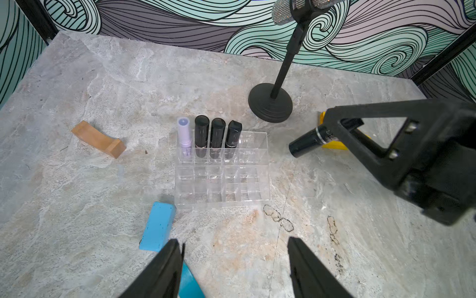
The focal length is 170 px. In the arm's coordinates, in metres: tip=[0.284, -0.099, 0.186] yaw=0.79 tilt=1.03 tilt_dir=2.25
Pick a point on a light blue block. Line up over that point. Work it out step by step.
Light blue block: pixel (154, 240)
Spot straight below the gripper: (212, 256)
Error right in the image ≈ -0.078 m
Error up in the image ≈ 0.015 m
Image right, in the arm's axes = (cos(yaw), sin(yaw)) = (cos(0.79), sin(0.79)) = (0.704, 0.710)
Image up, in the arm's axes = (-sin(yaw), cos(yaw)) = (-0.710, 0.704)
Move = error right × image right + error up × image up = -0.078 × (0.704, 0.710) + 0.015 × (-0.710, 0.704) = (-0.066, -0.045) m
New position = tip + move = (0.284, -0.099) + (-0.066, -0.045) = (0.218, -0.144) m
Length of the move = √((-0.066)² + (-0.045)²) = 0.080 m
Already lined up (within 0.02 m)? 0.080 ≥ 0.02, so no
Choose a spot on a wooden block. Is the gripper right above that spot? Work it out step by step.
Wooden block: pixel (111, 146)
Spot straight below the gripper: (212, 256)
Error right in the image ≈ -0.178 m
Error up in the image ≈ 0.144 m
Image right, in the arm's axes = (cos(yaw), sin(yaw)) = (cos(0.79), sin(0.79)) = (0.704, 0.710)
Image up, in the arm's axes = (-sin(yaw), cos(yaw)) = (-0.710, 0.704)
Move = error right × image right + error up × image up = -0.178 × (0.704, 0.710) + 0.144 × (-0.710, 0.704) = (-0.228, -0.025) m
New position = tip + move = (0.284, -0.099) + (-0.228, -0.025) = (0.056, -0.124) m
Length of the move = √((-0.228)² + (-0.025)²) = 0.229 m
Lined up (within 0.02 m)? 0.229 ≥ 0.02, so no
